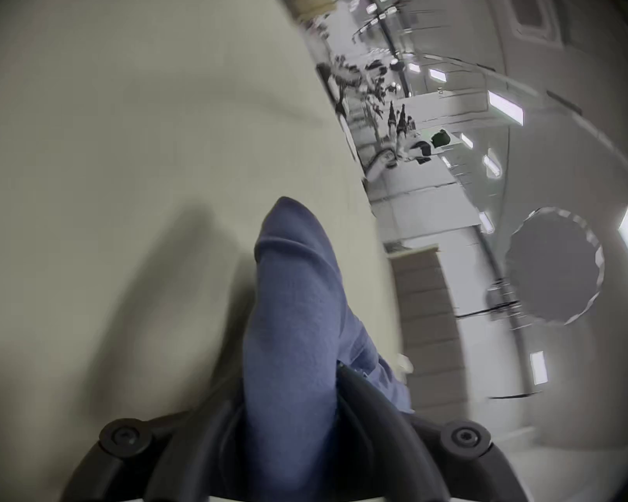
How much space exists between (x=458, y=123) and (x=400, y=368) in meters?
6.486

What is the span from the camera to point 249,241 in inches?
5.36

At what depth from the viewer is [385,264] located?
1164 mm

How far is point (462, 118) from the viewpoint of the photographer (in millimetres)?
4436

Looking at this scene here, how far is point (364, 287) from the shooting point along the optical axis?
0.466 meters

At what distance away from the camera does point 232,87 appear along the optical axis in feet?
0.460

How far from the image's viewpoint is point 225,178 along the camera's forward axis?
12.3cm

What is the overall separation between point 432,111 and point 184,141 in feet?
21.525

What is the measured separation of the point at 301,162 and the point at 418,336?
3.771 feet

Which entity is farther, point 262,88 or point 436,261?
point 436,261

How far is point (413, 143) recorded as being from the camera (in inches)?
90.08

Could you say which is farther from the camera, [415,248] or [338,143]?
[415,248]

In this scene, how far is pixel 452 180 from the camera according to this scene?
10.425ft

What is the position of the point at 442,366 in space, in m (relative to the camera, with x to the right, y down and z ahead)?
(0.655, 0.574, 0.897)

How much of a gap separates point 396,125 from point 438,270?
1703 millimetres

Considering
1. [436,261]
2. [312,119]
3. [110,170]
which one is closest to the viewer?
[110,170]

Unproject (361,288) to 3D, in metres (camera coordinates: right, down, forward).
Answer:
(0.094, 0.074, 0.429)

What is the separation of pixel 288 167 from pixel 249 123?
0.219 ft

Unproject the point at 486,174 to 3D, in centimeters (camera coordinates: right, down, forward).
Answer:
(677.9, -295.1, 665.0)

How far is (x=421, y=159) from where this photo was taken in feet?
7.744

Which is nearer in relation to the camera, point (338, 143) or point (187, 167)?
point (187, 167)

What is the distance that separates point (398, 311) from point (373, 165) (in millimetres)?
1980

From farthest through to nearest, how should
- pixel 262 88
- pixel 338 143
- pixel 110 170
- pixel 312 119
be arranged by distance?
pixel 338 143
pixel 312 119
pixel 262 88
pixel 110 170
